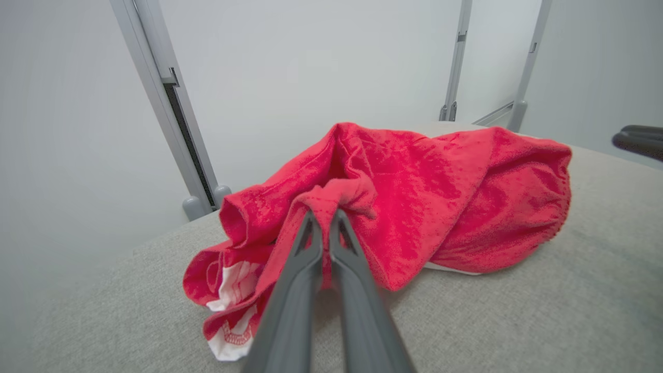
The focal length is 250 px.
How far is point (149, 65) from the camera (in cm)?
44.5
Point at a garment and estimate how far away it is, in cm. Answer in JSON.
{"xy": [454, 198], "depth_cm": 17.9}
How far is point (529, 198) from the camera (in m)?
0.187
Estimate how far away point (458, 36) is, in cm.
95.2
